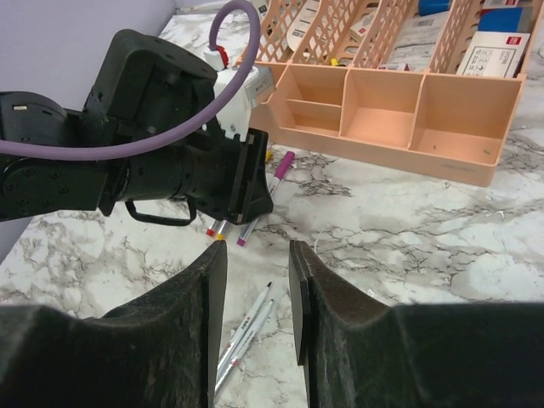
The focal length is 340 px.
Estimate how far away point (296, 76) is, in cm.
41.7
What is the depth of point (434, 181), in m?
0.369
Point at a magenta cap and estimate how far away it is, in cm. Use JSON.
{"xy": [284, 166], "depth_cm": 44.2}
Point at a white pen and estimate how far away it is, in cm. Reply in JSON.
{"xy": [244, 326], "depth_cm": 37.0}
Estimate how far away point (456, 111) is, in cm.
35.3
